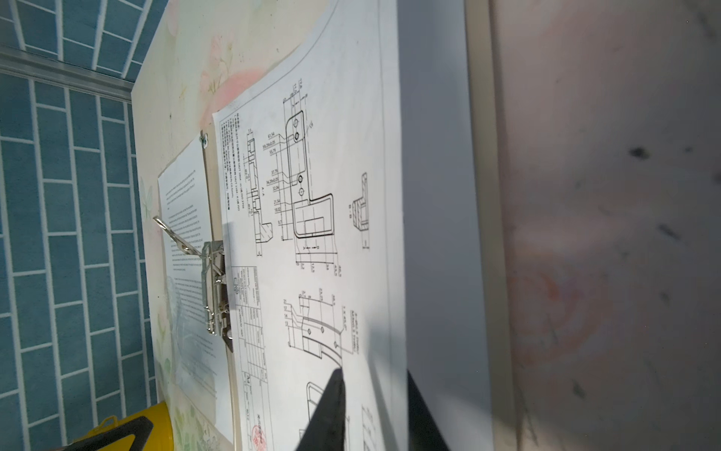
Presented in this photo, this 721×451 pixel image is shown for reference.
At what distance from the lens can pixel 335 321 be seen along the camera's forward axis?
0.136 m

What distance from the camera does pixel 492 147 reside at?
8.8 cm

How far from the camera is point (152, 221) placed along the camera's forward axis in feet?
1.492

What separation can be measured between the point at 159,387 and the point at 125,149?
18.75 inches

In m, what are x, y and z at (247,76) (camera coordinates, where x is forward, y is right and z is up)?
(0.197, -0.092, 0.115)

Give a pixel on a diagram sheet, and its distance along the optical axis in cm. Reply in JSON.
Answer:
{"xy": [331, 156], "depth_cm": 13.0}

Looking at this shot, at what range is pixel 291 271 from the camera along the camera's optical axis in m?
0.164

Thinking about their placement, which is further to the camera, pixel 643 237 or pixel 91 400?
pixel 91 400

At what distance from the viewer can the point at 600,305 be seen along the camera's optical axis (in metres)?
0.073

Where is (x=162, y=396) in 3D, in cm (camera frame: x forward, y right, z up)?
(50.0, -40.5, -30.1)

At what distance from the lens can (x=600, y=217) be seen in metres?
0.072

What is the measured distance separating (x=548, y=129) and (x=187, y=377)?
46.7 cm

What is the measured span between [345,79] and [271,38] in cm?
9.3

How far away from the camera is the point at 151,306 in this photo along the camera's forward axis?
0.512m

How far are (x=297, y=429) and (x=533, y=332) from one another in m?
0.165

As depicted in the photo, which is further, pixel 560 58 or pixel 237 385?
pixel 237 385

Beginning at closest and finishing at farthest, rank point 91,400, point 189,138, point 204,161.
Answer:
point 204,161, point 189,138, point 91,400

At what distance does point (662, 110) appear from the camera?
0.208ft
